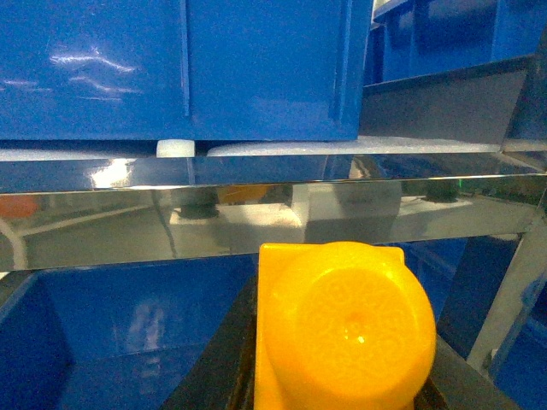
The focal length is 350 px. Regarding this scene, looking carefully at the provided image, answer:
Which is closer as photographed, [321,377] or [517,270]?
[321,377]

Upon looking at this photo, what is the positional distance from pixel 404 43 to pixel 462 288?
1.237ft

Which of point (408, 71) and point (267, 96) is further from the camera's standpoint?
point (408, 71)

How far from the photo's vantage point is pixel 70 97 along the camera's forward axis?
19.9 cm

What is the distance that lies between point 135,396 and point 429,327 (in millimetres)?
577

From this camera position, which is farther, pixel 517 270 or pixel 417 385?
pixel 517 270

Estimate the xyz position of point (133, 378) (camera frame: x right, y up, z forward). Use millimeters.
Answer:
(-232, -264, 546)

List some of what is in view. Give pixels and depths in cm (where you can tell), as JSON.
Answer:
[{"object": "steel shelf rail", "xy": [256, 213]}, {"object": "orange-yellow block", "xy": [342, 329], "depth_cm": 6.0}]

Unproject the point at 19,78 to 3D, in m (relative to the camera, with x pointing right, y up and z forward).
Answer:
(-0.145, 0.075, 0.192)

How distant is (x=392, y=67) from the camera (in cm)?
51.6

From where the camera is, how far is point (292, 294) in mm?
63

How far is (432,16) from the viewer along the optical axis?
0.42m

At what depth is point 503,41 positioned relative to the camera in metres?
0.32

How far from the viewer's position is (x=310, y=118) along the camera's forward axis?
0.765 ft

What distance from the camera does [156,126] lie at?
0.21 metres

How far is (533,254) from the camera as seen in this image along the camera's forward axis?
210 mm

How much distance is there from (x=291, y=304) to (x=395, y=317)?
1.8cm

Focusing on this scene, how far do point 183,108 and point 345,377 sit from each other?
192mm
